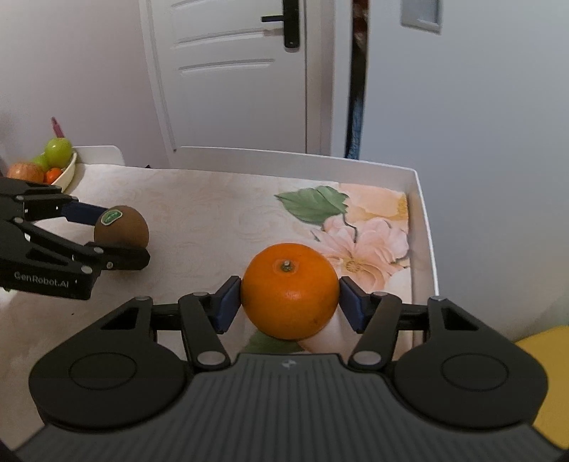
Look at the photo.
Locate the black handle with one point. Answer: 284,21
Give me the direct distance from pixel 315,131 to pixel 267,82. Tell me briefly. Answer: Best guess: 307 mm.
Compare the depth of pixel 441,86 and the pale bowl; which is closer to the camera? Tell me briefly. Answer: Pixel 441,86 is closest.
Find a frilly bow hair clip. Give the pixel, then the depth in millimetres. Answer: I can't see the frilly bow hair clip here.
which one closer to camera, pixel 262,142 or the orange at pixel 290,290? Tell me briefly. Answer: The orange at pixel 290,290 is nearer.
